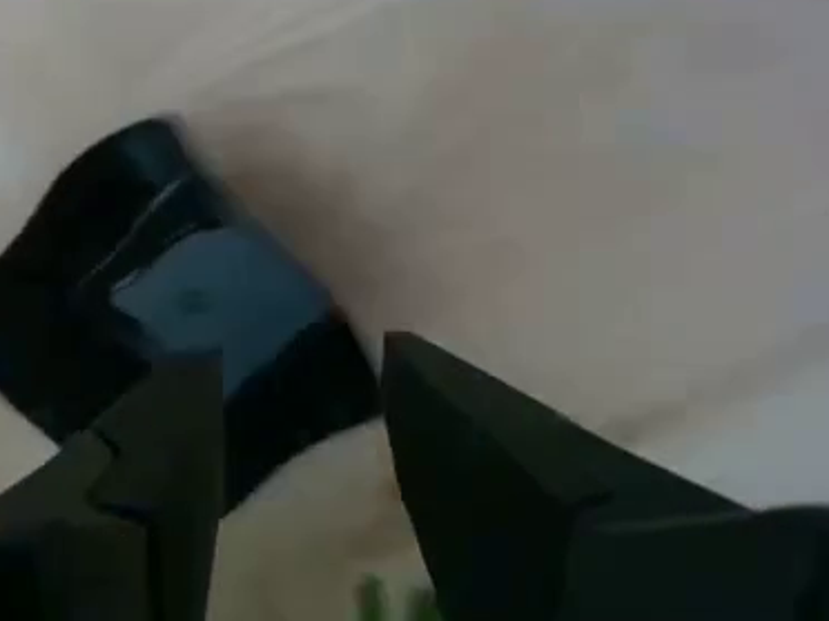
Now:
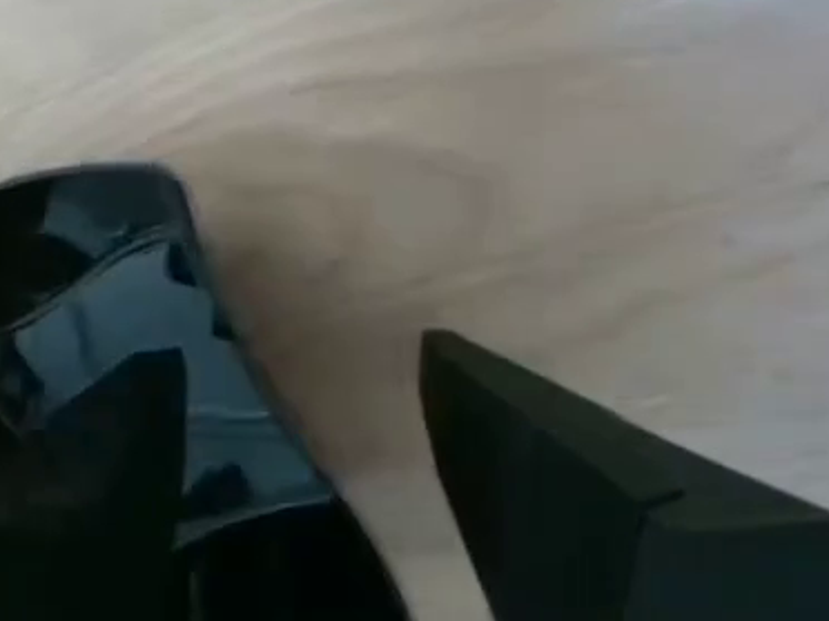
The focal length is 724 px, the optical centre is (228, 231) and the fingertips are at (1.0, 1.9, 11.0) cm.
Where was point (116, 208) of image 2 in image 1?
[160, 154]
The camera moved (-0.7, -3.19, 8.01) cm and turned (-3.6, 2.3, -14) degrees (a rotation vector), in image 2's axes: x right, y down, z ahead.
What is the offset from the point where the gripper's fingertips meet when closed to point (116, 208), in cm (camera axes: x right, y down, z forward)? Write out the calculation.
Match in image 1: (160, 154)
Lens distortion: small
Without the rotation = (160, 154) rotated by (3.6, -2.3, 14) degrees = (157, 90)
Disparity in y = 90 − 208 = -118 px
Pixels from centre = 90 − 231 = -141 px
Depth = (focal length × move down − pixels from centre × move ahead) ÷ disparity = (724 × (-3.19) − (-141) × 8.01) ÷ (-118) = (-2309.56 − (-1129.41)) ÷ (-118) = -1180.15 ÷ (-118) = 10.0 cm
Right of the camera = (x − centre x) × depth ÷ focal length = (116 − 228) × 10.0 ÷ 724 = -1.5 cm
Down from the camera = (y − centre y) × depth ÷ focal length = (208 − 231) × 10.0 ÷ 724 = -0.3 cm
Offset = (right, down, depth) − fingertips = (-1.5, -0.3, 10.0) − (1.0, 1.9, 11.0) = (-2.5, -2.2, -1.0) cm
Is that point where the fingertips would close? no
